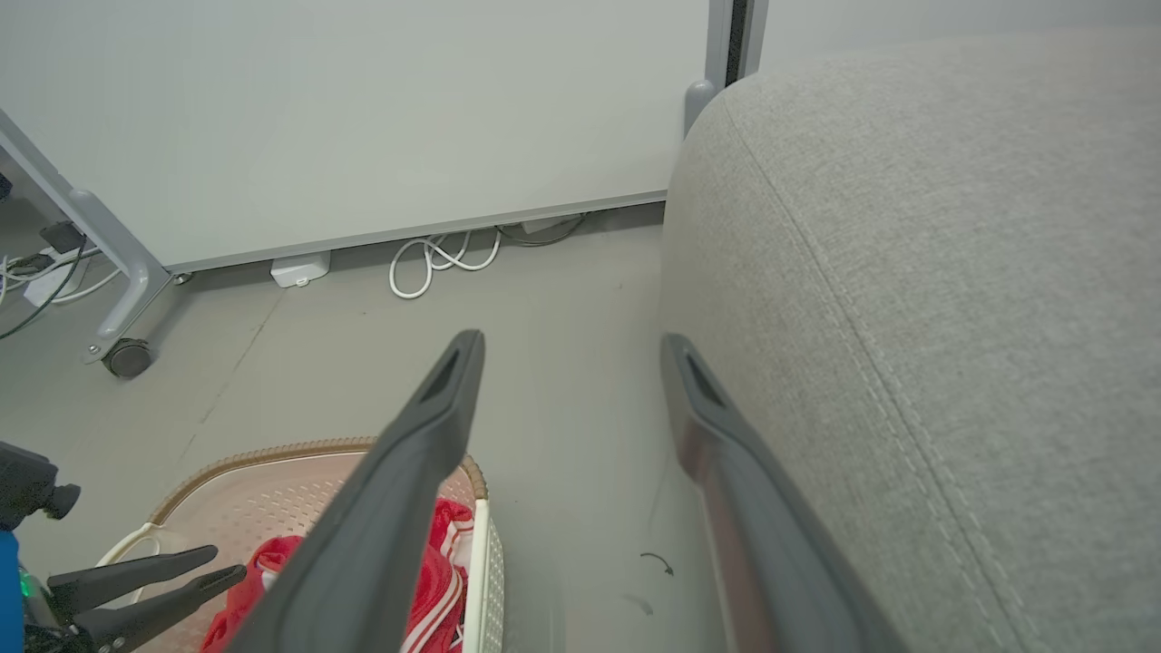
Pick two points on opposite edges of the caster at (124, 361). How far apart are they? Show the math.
True size ≈ 6.4 cm
Edge pixels: (113, 373), (144, 342)
Size in pixels = √((144 − 113)² + (373 − 342)²) = 44 px
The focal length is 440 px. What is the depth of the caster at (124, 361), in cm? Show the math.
Distance = focal length × true size ÷ size in pixels = 440 × 6.4 ÷ 44 = 64.0 cm
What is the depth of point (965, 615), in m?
0.111
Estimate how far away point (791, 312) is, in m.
0.198
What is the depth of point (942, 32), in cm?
55.8
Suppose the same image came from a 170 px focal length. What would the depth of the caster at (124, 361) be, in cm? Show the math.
Distance = focal length × true size ÷ size in pixels = 170 × 6.4 ÷ 44 = 24.7 cm
